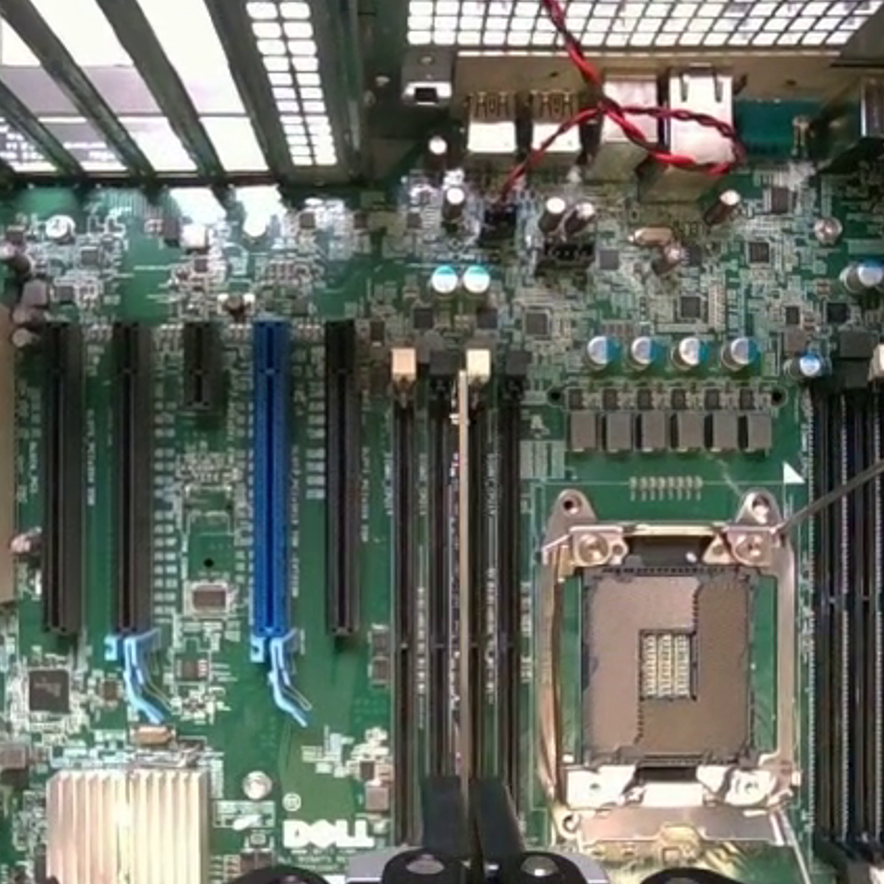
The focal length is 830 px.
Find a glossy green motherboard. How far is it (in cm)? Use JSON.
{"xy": [214, 299], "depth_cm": 24.5}
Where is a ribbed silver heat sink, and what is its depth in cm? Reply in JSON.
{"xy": [124, 841], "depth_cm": 23.6}
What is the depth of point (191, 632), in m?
0.24
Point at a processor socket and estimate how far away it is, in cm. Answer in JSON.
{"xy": [665, 673], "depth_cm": 24.3}
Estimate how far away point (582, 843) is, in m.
0.23
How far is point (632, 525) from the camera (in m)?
0.24
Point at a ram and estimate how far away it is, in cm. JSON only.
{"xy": [462, 569], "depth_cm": 22.7}
